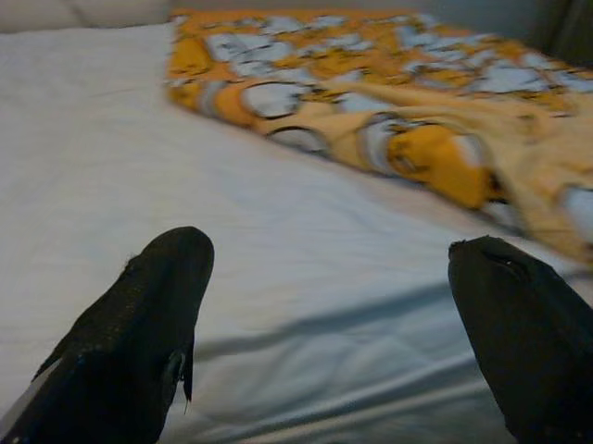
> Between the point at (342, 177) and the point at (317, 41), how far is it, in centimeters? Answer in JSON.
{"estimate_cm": 61.7}
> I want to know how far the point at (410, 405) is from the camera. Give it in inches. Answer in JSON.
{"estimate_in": 14.1}
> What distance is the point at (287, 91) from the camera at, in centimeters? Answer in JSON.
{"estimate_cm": 57.2}
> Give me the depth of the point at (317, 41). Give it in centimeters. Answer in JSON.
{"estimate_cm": 94.2}
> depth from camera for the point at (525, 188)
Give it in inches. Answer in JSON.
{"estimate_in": 14.8}
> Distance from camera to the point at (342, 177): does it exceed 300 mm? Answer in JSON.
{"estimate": true}
